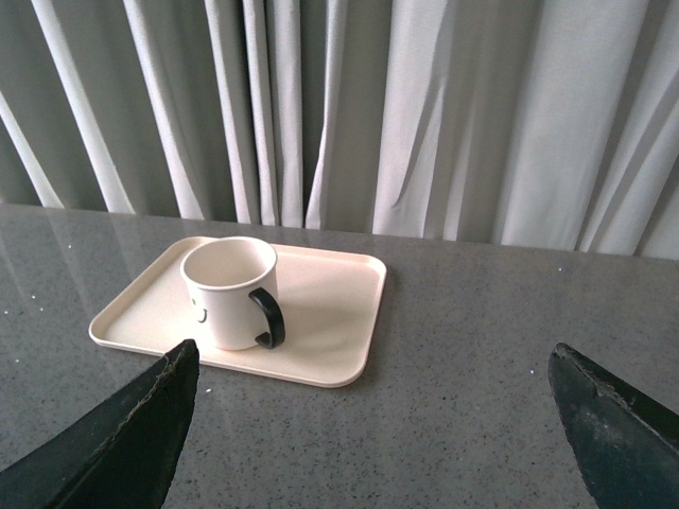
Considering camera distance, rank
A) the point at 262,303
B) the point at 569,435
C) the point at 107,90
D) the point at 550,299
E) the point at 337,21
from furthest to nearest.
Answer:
the point at 107,90
the point at 550,299
the point at 337,21
the point at 262,303
the point at 569,435

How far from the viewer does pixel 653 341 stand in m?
0.440

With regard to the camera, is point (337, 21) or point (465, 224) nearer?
point (337, 21)

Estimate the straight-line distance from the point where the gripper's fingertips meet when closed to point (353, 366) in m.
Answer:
0.323

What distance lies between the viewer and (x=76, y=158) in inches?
27.57

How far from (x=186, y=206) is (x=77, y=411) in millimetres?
384

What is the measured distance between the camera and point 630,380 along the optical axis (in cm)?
39.7

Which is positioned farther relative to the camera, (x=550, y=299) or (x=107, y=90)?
(x=107, y=90)

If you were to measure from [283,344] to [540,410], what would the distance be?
0.818ft

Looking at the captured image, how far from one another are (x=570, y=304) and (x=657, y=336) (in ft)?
0.288

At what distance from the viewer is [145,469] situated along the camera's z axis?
0.076m

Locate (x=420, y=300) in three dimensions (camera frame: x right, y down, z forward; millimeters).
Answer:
(96, 49, 504)

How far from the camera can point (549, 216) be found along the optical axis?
56.2 cm

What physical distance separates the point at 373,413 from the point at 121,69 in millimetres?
580

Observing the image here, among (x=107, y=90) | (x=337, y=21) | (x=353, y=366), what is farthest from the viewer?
(x=107, y=90)

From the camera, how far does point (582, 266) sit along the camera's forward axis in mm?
565

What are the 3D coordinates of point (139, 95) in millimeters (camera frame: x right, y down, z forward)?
(-294, -240, 615)

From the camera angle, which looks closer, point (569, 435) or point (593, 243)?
point (569, 435)

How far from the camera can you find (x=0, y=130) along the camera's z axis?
2.220 feet

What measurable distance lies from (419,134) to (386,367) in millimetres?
289

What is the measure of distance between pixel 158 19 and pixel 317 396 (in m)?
0.493

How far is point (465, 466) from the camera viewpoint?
0.326m

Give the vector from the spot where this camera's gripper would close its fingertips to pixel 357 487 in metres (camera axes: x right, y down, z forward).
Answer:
(0.005, 0.147, 0.212)

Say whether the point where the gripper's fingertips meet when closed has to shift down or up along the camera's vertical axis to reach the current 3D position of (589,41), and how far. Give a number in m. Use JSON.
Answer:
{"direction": "up", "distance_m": 0.250}

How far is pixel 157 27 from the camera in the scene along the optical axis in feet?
1.726

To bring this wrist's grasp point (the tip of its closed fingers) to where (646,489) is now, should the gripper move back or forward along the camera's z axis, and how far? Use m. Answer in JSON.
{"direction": "back", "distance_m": 0.028}

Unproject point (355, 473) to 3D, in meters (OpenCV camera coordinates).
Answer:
(0.012, 0.164, 0.322)
